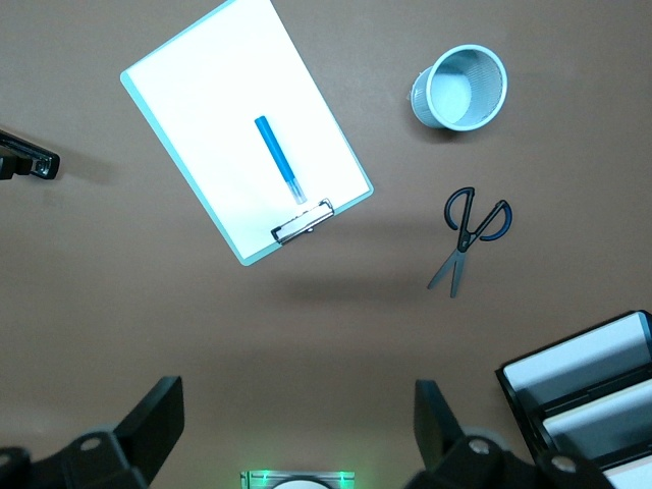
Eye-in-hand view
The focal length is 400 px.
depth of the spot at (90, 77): 523 millimeters
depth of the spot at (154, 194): 560 millimeters
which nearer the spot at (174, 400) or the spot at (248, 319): the spot at (174, 400)
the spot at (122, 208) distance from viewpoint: 566 millimeters
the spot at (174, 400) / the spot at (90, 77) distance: 544 millimeters
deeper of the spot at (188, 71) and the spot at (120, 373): the spot at (120, 373)
